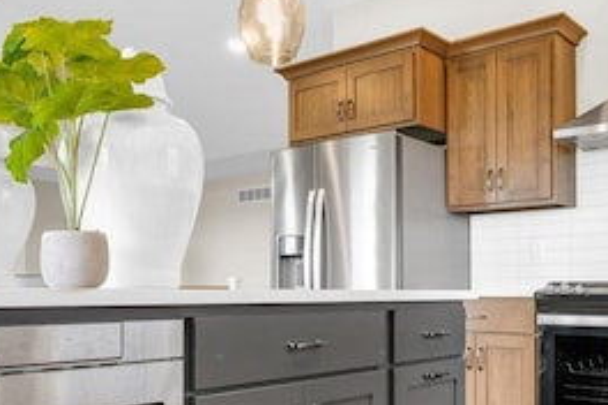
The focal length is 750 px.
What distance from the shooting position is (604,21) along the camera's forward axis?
4119 mm

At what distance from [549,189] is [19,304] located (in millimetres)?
3208

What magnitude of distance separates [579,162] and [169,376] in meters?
3.17

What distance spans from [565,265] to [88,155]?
3.00 m

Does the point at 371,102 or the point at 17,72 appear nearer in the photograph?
the point at 17,72

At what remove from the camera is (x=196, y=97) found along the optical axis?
7.47m

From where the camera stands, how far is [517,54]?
4.11m

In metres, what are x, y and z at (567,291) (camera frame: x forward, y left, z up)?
(3.56, -1.25, -0.43)

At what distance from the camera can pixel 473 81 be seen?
4.29 m

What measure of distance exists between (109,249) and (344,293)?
0.64m

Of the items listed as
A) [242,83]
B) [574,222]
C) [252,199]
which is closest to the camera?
[574,222]

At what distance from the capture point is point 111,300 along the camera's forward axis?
139 cm

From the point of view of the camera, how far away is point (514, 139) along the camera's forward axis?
4.10m

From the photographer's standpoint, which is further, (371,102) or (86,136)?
(371,102)

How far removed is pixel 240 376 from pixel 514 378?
246 cm

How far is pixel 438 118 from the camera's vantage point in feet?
14.2

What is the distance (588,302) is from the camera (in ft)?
11.3

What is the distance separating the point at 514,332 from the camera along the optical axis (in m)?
3.74

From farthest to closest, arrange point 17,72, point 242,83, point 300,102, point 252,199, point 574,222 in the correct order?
point 252,199 → point 242,83 → point 300,102 → point 574,222 → point 17,72

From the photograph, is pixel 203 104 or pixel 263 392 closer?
pixel 263 392

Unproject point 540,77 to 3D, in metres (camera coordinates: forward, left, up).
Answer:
(4.02, -1.22, 0.64)

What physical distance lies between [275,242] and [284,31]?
1.98 m

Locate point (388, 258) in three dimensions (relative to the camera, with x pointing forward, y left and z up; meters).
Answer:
(4.15, -0.46, -0.32)
